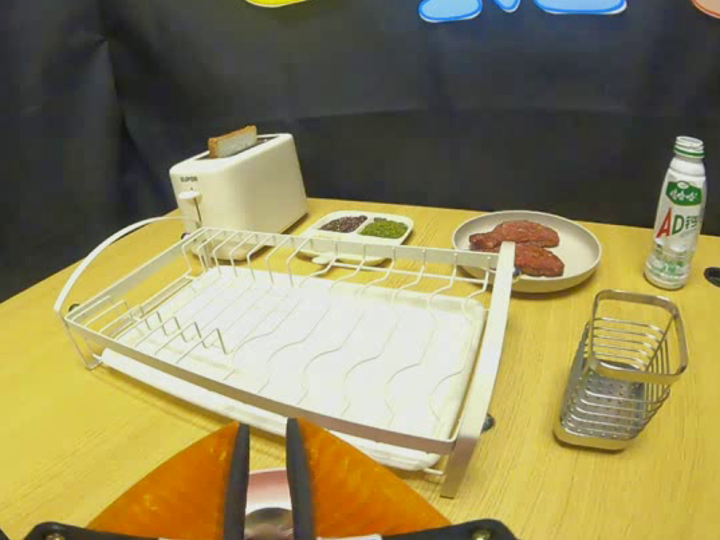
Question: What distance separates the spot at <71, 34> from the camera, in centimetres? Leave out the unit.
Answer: 71.5

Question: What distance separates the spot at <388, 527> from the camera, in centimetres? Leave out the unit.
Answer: 8.3

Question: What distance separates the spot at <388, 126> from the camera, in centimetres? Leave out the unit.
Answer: 75.9

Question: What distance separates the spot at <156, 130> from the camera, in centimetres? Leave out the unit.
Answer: 94.4

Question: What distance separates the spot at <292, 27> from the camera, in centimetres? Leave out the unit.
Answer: 71.6

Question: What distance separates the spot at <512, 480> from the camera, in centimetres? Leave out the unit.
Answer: 26.5

